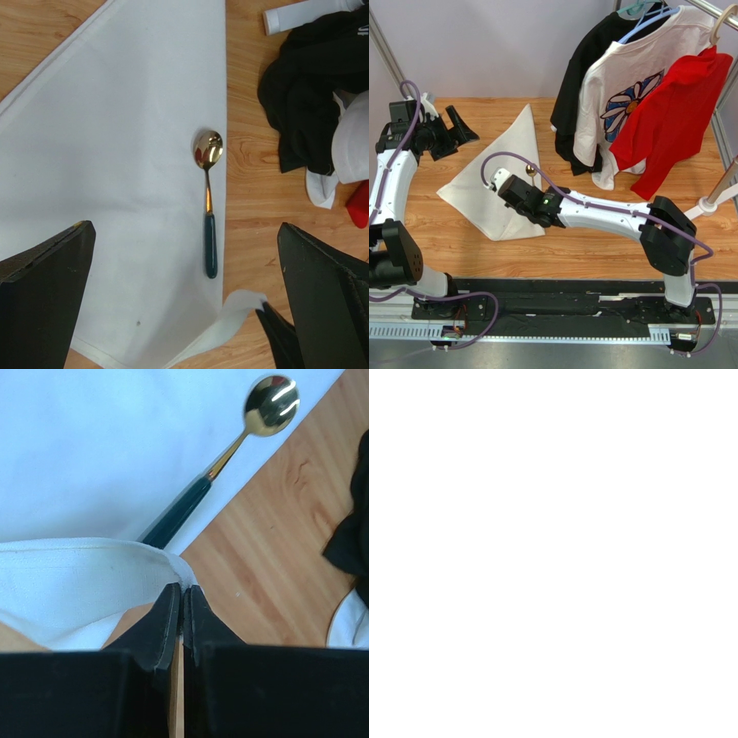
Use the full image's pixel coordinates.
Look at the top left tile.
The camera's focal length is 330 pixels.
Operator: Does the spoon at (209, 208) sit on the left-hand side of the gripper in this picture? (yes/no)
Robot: no
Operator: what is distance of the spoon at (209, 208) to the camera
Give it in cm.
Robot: 41.8
